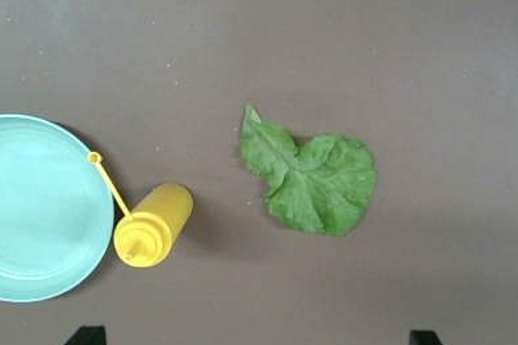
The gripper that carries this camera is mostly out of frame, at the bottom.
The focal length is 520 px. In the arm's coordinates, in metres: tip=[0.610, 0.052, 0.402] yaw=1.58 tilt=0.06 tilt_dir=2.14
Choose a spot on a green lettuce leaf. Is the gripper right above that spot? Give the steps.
Green lettuce leaf: at (321, 181)
Going straight down, the gripper lands at: (264, 177)
Offset right in the image ≈ 0.062 m
Offset up in the image ≈ -0.005 m
Image right, in the arm's axes = (cos(yaw), sin(yaw)) = (cos(1.58), sin(1.58)) = (-0.009, 1.000)
Image up, in the arm's axes = (-sin(yaw), cos(yaw)) = (-1.000, -0.009)
Move = offset right * image right + offset up * image up = 0.062 * (-0.009, 1.000) + (-0.005) * (-1.000, -0.009) = (0.004, 0.062) m
Goal = tip + move = (0.610, 0.052) + (0.004, 0.062) = (0.614, 0.114) m
Length of the move = sqrt(0.004^2 + 0.062^2) = 0.062 m
Lined up (within 0.02 m)? 0.062 >= 0.02, so no
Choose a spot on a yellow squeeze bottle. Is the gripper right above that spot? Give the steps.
Yellow squeeze bottle: at (149, 228)
Going straight down, the gripper lands at: (264, 177)
Offset right in the image ≈ -0.091 m
Offset up in the image ≈ -0.019 m
Image right, in the arm's axes = (cos(yaw), sin(yaw)) = (cos(1.58), sin(1.58)) = (-0.009, 1.000)
Image up, in the arm's axes = (-sin(yaw), cos(yaw)) = (-1.000, -0.009)
Move = offset right * image right + offset up * image up = -0.091 * (-0.009, 1.000) + (-0.019) * (-1.000, -0.009) = (0.020, -0.091) m
Goal = tip + move = (0.610, 0.052) + (0.020, -0.091) = (0.630, -0.039) m
Length of the move = sqrt(0.020^2 + (-0.091)^2) = 0.093 m
Lined up (within 0.02 m)? 0.093 >= 0.02, so no
